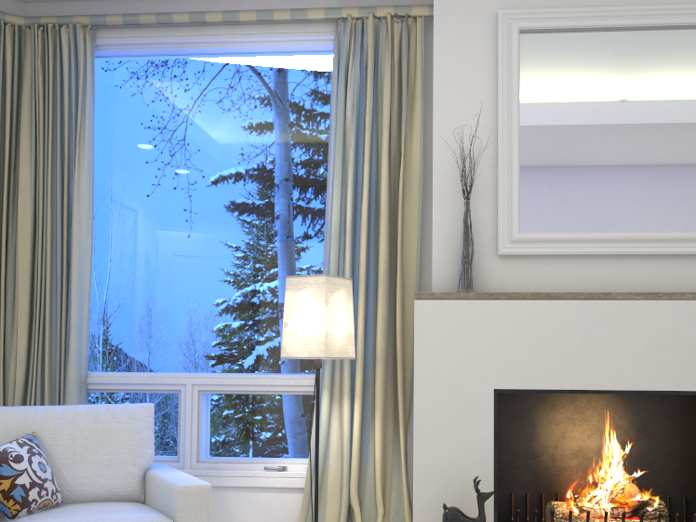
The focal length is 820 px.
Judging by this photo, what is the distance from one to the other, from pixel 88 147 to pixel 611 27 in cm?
227

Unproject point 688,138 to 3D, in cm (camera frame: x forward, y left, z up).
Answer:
(304, -127, 46)

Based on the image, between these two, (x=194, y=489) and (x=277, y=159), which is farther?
(x=277, y=159)

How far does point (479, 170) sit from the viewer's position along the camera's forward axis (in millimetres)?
3151

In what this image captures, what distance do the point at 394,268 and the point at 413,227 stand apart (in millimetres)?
190

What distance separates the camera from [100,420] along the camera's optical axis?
10.3 feet

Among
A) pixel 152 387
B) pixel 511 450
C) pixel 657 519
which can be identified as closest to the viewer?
pixel 657 519

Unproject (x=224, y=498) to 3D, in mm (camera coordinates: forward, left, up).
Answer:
(3524, 531, -1021)

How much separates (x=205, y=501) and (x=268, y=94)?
1.86m

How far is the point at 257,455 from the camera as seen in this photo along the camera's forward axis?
3.54 m

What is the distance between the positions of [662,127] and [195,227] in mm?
2025

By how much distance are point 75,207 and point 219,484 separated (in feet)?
4.46

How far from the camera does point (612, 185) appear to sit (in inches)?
121

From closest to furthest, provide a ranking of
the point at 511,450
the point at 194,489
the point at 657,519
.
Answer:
the point at 194,489 → the point at 657,519 → the point at 511,450

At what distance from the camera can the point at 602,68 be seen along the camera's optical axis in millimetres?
3122

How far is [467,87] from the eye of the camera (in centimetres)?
320

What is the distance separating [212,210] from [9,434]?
51.1 inches

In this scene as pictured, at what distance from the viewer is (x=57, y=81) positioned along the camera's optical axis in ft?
12.5

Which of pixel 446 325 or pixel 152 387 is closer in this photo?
pixel 446 325

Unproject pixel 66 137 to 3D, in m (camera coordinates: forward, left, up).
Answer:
(3.77, 1.24, 0.54)

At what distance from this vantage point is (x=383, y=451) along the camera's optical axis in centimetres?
336

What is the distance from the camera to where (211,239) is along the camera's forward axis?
12.3 ft

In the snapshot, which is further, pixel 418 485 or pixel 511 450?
pixel 511 450
